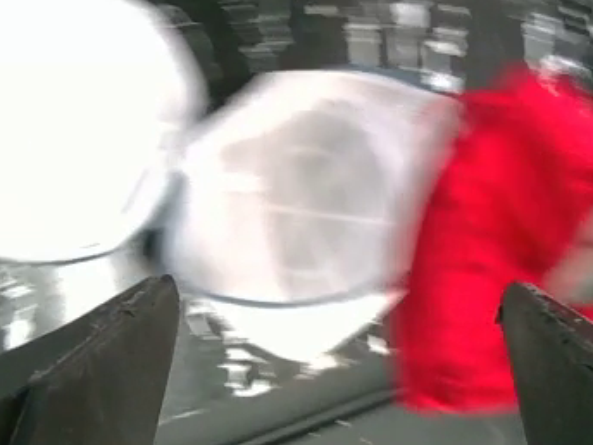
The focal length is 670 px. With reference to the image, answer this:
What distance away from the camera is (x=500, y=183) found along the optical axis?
0.857 ft

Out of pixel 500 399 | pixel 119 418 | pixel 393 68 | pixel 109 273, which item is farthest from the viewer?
pixel 393 68

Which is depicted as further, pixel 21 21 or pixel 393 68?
pixel 393 68

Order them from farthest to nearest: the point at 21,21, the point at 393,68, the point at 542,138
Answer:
1. the point at 393,68
2. the point at 21,21
3. the point at 542,138

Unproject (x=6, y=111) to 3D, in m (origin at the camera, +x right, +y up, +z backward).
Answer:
(-0.157, 0.061, -0.376)

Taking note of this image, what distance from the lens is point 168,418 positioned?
439mm

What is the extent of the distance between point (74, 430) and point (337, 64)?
412mm

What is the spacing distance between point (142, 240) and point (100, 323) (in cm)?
31.5

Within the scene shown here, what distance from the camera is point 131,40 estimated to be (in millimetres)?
405

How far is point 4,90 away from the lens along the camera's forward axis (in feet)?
1.227

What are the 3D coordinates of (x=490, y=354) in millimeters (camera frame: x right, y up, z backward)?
(82, -56, -280)

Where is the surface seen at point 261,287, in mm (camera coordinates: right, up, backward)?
(-22, -42, -449)

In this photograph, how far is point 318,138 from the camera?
0.471m

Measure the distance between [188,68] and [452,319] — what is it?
243mm

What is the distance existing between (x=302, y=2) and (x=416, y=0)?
10.2 centimetres

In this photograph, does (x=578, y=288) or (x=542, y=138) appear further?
(x=578, y=288)

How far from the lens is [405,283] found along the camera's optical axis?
28.8 cm

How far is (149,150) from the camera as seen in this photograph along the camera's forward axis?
415mm

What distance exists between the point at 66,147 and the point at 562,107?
27.3 cm

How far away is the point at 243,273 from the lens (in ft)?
1.470

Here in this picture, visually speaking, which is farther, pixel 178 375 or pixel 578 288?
pixel 178 375

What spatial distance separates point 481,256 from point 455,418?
327 millimetres

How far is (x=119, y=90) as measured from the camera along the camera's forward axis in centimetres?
40.2
